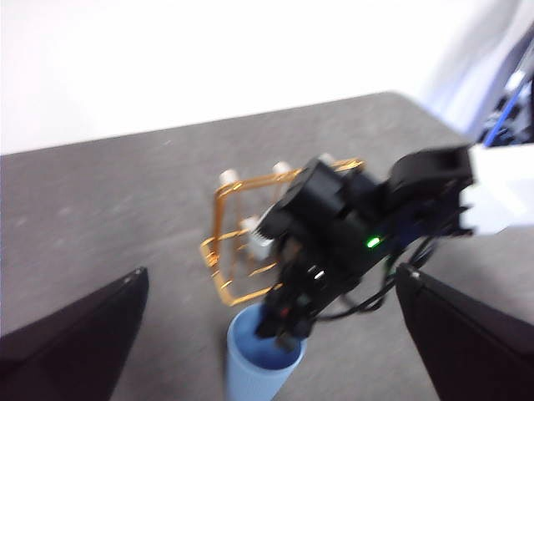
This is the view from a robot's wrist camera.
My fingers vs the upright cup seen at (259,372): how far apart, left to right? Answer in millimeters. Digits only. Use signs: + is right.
-14
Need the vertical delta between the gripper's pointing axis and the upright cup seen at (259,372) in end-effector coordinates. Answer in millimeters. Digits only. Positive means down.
+219
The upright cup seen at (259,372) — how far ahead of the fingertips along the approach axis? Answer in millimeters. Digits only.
178
